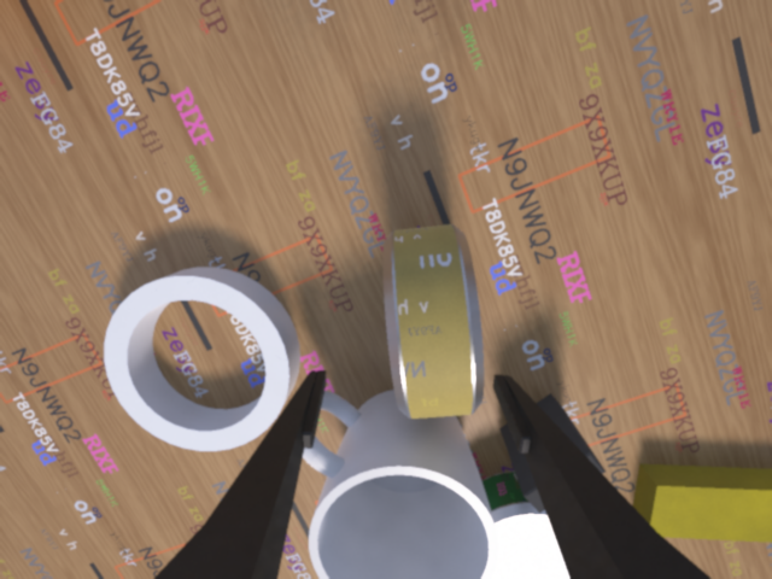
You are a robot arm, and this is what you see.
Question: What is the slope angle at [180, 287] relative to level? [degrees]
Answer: 0

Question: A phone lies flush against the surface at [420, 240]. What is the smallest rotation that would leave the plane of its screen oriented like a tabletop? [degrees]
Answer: 69

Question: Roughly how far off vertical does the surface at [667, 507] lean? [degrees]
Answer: 90

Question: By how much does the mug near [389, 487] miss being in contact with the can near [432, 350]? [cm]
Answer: 0.8

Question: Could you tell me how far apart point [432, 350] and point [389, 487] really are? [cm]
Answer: 14.7

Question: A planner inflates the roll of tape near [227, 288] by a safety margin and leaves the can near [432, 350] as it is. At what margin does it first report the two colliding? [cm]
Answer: 5.9

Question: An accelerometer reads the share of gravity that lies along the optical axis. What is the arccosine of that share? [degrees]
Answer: 14

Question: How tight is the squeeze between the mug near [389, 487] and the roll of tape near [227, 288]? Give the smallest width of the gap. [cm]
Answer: 1.2

